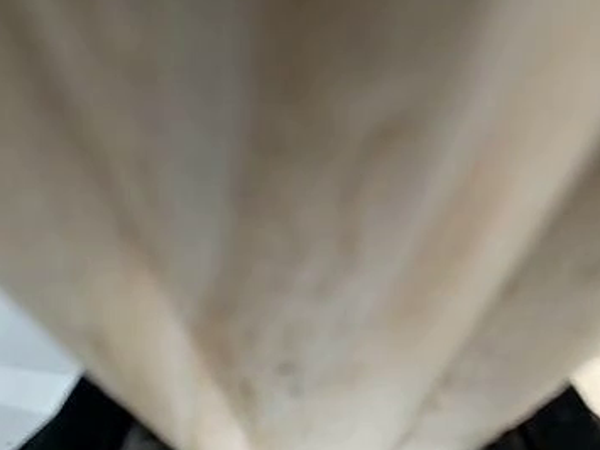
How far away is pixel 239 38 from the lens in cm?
5.3

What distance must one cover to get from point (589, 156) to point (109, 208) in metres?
0.05

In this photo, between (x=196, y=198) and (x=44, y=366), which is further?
(x=44, y=366)

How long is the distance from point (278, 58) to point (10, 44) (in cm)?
3.0

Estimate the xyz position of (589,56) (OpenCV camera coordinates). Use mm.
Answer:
(26, -15, 50)

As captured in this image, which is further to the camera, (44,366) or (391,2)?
(44,366)

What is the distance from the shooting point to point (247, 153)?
53 mm

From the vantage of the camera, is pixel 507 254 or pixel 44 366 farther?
pixel 44 366

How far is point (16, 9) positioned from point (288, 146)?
0.03 m

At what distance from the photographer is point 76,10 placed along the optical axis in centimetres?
5.9

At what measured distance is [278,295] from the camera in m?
0.06

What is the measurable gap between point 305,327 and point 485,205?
0.02m

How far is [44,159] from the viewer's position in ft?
0.19

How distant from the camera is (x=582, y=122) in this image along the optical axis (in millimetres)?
50

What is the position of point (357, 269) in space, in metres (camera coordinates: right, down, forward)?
(0.006, 0.005, 0.055)

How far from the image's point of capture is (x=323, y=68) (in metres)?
0.05

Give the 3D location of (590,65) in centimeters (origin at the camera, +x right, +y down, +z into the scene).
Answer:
(2.7, -1.4, 5.0)

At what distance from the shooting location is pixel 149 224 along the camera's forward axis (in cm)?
5.7

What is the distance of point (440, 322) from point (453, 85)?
2.4 centimetres

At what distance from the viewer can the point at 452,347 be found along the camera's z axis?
0.189ft
